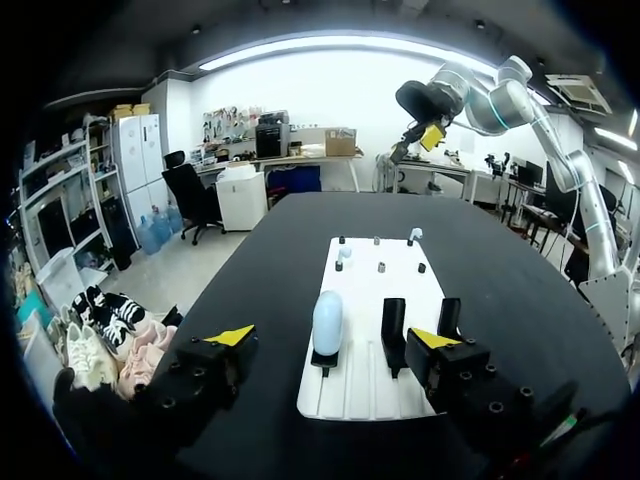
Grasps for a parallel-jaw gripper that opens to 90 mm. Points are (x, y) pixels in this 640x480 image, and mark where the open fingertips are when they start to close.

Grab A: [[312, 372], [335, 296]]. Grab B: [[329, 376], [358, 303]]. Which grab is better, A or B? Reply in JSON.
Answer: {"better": "A", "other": "slips"}

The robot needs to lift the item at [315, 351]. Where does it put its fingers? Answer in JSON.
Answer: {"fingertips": [[302, 331], [354, 337]]}

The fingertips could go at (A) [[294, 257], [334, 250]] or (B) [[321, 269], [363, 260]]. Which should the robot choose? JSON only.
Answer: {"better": "B", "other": "misses"}

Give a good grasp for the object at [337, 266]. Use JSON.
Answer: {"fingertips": [[331, 264], [355, 265]]}

